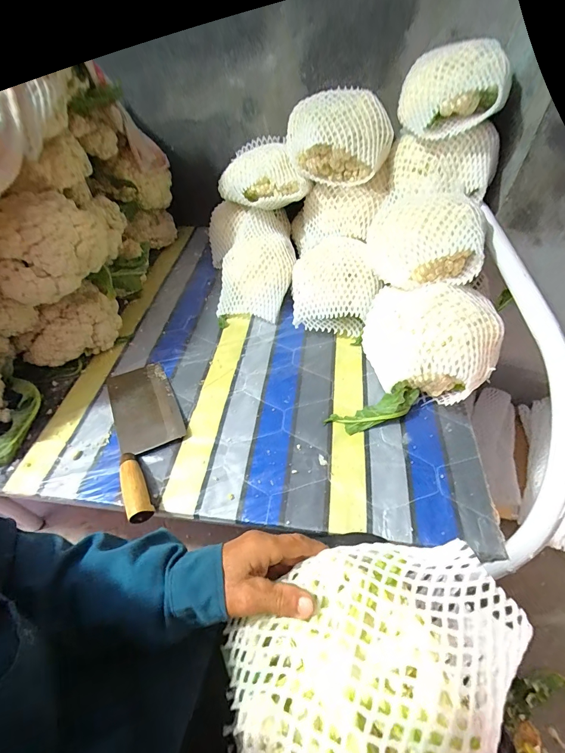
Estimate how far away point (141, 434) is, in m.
0.533
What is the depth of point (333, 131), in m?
0.614
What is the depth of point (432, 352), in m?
0.508
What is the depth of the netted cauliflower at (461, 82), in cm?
59.3
